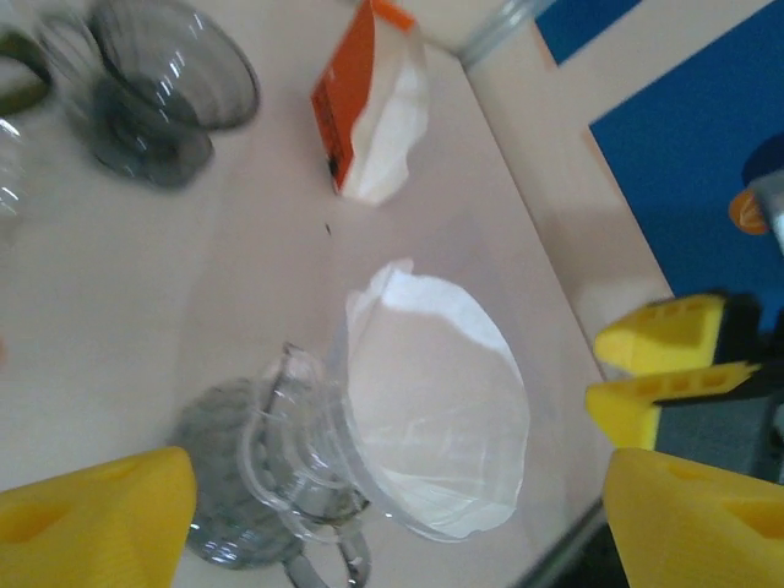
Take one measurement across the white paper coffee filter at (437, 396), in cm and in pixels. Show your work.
True size ≈ 9.7 cm
Edges: (436, 278), (440, 531)
Size in the image = √((440 − 436)² + (531 − 278)²) = 253 px
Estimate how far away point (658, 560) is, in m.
0.076
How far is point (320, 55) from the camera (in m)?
0.554
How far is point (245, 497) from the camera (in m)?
0.232
